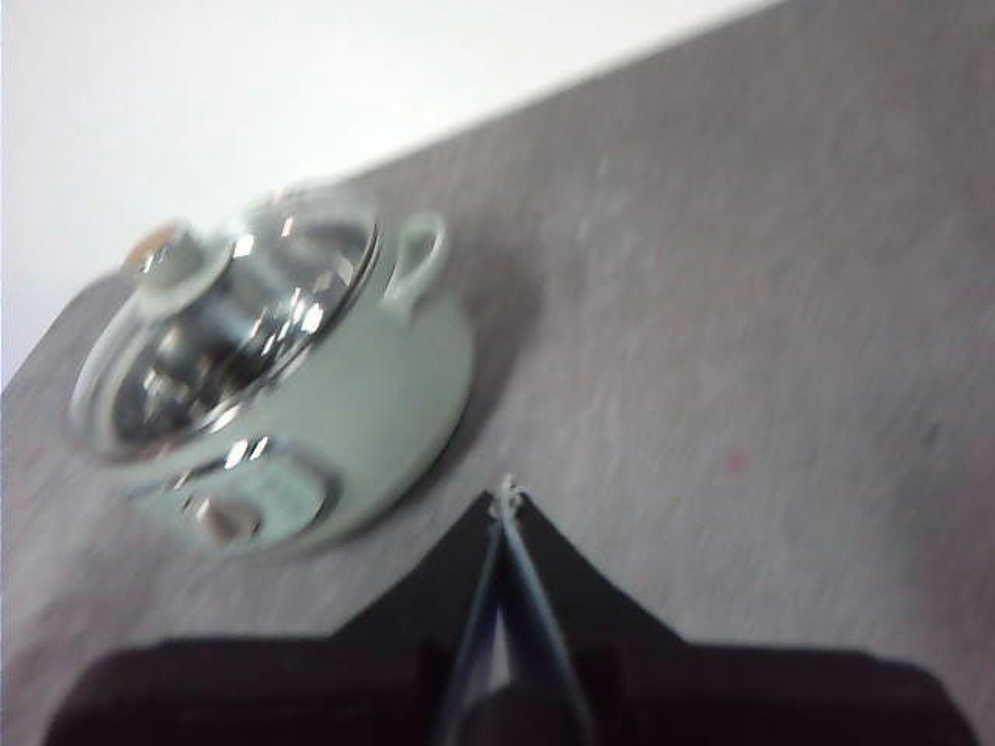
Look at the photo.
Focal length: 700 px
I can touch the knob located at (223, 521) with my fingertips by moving 156 mm to the left, 144 mm down and 214 mm forward.
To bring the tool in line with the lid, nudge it left.
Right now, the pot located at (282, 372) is 258 mm from the gripper tips.
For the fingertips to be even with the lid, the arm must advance 314 mm.
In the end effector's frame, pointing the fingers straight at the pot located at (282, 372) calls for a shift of 117 mm to the left and 59 mm down.
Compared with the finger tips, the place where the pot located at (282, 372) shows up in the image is higher.
